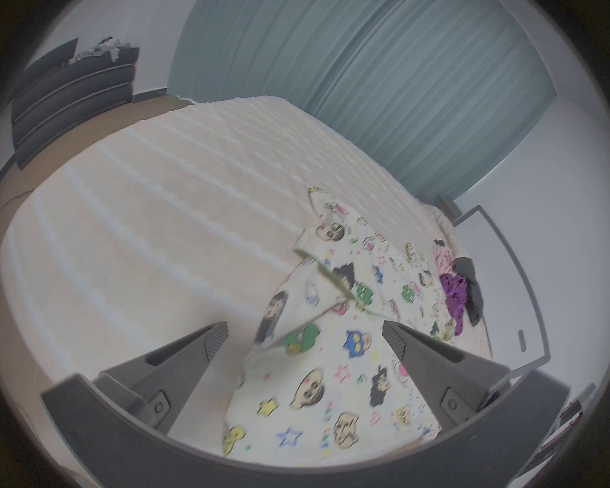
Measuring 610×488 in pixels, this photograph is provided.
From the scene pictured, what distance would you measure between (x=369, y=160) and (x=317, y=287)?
1042mm

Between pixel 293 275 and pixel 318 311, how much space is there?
0.058 m

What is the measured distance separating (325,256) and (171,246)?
0.208 metres

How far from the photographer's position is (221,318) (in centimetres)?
15.3

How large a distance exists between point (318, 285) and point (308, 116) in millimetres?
1084

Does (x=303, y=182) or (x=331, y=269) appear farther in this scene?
(x=303, y=182)

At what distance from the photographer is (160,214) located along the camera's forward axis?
17.2cm

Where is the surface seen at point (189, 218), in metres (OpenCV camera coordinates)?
(-0.154, -0.033, 0.192)

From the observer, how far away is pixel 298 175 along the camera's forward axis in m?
0.386

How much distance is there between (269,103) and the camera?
68.3 centimetres

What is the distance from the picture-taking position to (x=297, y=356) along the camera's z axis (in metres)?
0.158

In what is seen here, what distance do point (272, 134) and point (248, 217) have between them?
377 millimetres

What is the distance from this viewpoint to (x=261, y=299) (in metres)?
0.188

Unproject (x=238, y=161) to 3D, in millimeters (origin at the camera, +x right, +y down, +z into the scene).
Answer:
(-136, -169, 305)

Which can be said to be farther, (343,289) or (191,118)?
(191,118)

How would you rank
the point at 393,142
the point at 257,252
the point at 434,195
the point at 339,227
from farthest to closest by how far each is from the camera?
the point at 434,195
the point at 393,142
the point at 339,227
the point at 257,252

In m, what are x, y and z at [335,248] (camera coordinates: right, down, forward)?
(0.050, 0.008, 0.258)

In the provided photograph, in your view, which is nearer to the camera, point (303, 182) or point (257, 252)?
point (257, 252)

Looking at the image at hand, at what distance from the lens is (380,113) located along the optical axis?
3.425 feet

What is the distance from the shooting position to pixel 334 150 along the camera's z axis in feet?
2.210

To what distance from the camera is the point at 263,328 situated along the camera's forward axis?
167mm

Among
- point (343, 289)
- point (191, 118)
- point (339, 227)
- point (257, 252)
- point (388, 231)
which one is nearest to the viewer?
point (257, 252)

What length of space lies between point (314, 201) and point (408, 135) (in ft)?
4.705
